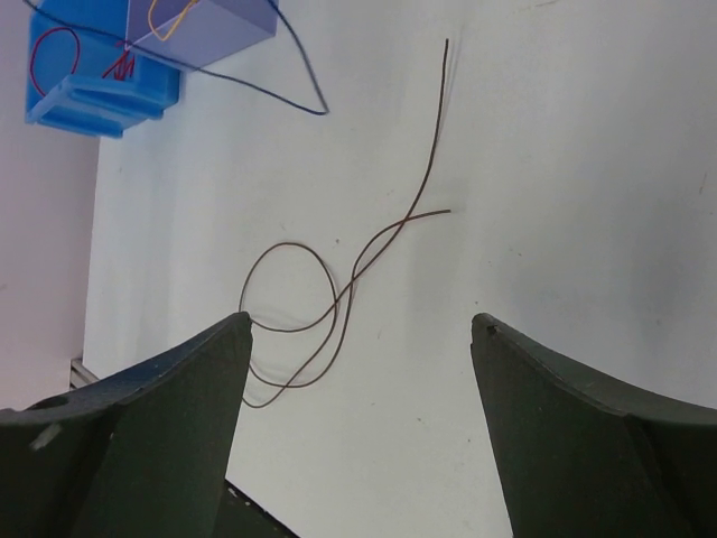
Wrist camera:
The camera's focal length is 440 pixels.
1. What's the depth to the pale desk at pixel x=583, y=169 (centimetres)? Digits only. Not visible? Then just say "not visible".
22.7
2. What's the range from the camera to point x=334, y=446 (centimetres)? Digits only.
33.7
